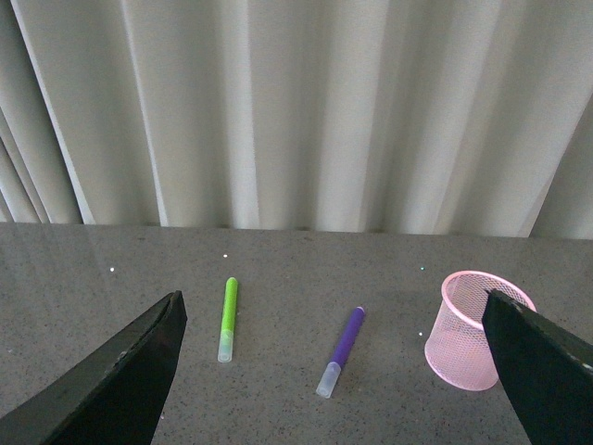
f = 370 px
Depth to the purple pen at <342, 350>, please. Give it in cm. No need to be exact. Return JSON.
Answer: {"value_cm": 42}
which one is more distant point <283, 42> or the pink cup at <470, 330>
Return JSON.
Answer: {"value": "point <283, 42>"}
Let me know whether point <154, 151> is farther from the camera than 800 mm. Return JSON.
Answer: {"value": false}
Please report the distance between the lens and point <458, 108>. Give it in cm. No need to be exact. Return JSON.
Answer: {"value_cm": 53}
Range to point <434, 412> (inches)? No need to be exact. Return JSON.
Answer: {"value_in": 15}
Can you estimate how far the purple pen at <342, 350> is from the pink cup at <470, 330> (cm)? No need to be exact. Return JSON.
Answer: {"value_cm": 14}
